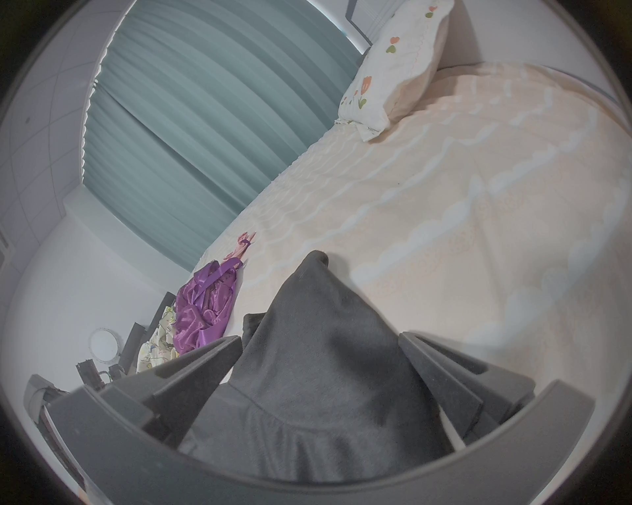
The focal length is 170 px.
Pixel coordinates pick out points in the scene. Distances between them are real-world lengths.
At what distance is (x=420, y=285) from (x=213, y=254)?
1.14m

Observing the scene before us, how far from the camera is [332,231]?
0.660ft

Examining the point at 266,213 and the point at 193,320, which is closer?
the point at 193,320

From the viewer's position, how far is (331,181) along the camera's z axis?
0.30 meters

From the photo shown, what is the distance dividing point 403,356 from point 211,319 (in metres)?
0.32

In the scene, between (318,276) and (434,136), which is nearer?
(318,276)

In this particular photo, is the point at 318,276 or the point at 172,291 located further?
the point at 172,291

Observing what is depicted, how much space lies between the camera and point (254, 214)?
2.376 ft

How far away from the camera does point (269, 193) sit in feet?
2.50

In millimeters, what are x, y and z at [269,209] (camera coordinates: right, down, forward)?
(-148, -139, 532)

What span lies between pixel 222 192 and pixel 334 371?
5.826 ft

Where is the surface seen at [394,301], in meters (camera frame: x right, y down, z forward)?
(0.052, 0.032, 0.103)

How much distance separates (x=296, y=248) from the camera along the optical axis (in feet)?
0.78

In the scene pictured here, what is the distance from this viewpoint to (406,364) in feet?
0.24

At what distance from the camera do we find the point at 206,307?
0.987 feet

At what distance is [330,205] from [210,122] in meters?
1.51

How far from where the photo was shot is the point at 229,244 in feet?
2.35

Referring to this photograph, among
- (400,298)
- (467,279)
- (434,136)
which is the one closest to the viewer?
(467,279)

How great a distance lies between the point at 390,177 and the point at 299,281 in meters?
0.16

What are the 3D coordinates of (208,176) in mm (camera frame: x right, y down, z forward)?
(-997, -712, 1346)

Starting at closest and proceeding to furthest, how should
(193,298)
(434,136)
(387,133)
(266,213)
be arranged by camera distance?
(434,136) → (387,133) → (193,298) → (266,213)

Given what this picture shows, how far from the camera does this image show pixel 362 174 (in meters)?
0.23

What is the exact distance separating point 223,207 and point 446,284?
1.87m
